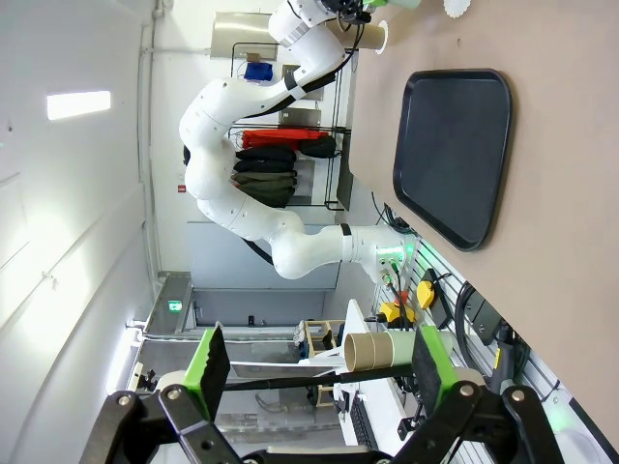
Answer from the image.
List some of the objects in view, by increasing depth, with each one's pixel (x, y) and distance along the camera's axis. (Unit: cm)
- black tray: [452, 146]; 52.1 cm
- cardboard tube: [383, 348]; 72.1 cm
- cardboard tube: [359, 348]; 72.2 cm
- cardboard tube: [373, 37]; 77.5 cm
- black keyboard: [361, 423]; 119.4 cm
- wooden shelf: [325, 398]; 307.2 cm
- blue cloth: [254, 71]; 382.8 cm
- red jacket: [290, 137]; 405.8 cm
- green exit sign: [173, 305]; 498.4 cm

